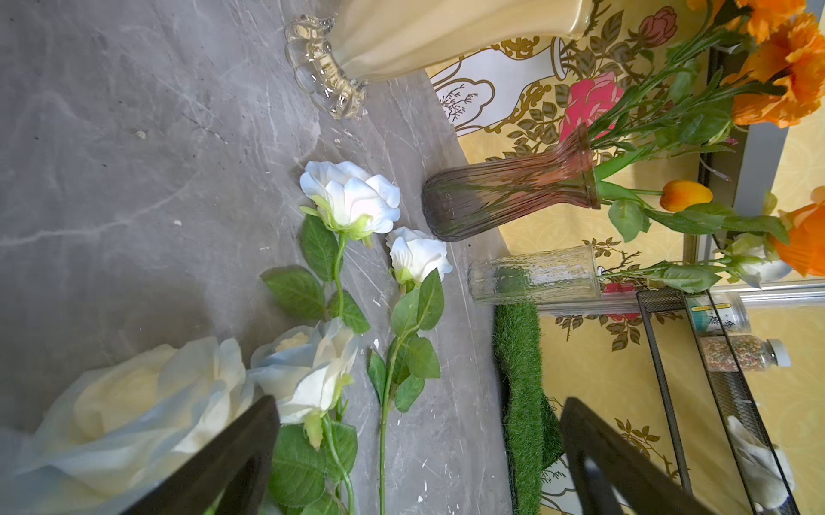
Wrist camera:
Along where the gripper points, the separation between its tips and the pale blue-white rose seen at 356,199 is 16.2cm.
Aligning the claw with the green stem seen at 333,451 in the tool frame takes 5.9cm to the left and 12.9cm down.
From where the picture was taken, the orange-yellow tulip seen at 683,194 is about 32.1cm away.
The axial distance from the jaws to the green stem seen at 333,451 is 6.2cm.
